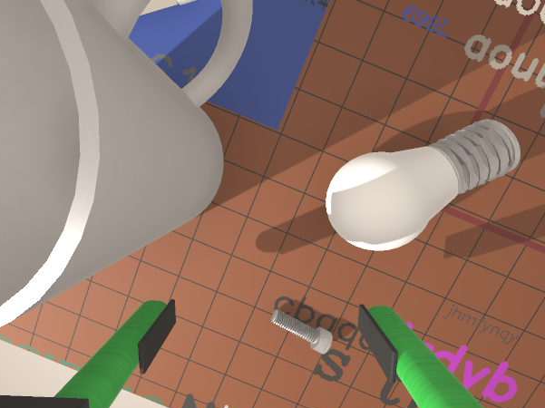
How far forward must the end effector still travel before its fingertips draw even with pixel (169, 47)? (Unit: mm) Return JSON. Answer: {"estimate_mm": 40}
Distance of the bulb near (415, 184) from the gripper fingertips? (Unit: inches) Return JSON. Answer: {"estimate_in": 3.1}
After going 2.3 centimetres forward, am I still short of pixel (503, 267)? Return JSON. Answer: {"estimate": true}
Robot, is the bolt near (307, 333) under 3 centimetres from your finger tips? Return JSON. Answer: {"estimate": false}
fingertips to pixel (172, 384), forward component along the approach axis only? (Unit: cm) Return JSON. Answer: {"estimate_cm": 3.8}
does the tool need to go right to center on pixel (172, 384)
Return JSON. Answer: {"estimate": false}
